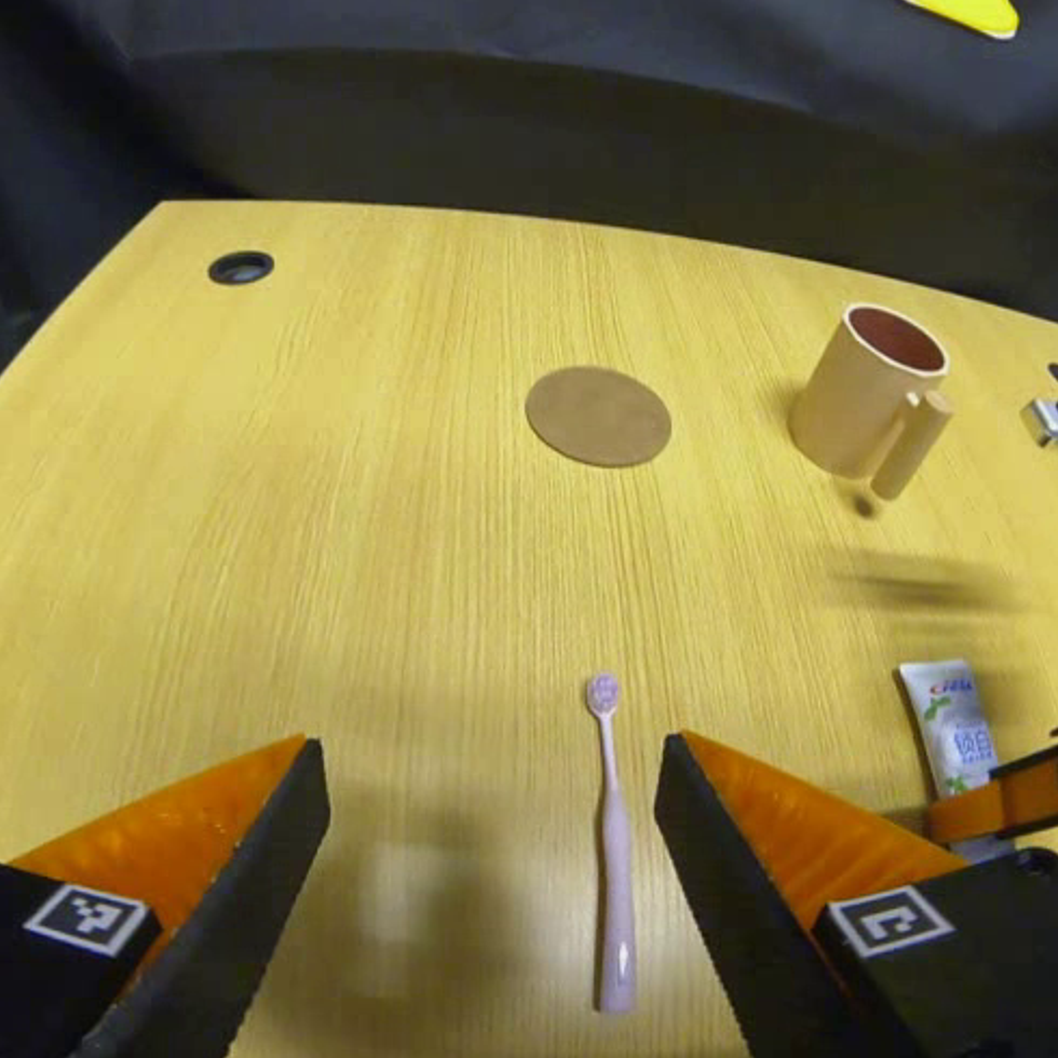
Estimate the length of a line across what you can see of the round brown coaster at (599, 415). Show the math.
Real size ≈ 7.7 cm
Edge pixels: (532, 384), (662, 449)
Apparent size = √((662 − 532)² + (449 − 384)²) = 145 px
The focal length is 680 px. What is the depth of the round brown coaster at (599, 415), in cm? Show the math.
Distance = focal length × real size / apparent size = 680 × 7.7 / 145 = 36.1 cm
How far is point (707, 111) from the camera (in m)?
0.446
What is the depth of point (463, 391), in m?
0.346
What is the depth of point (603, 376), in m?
0.365
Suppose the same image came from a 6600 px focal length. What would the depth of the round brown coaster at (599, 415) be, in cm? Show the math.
Distance = focal length × real size / apparent size = 6600 × 7.7 / 145 = 350.5 cm
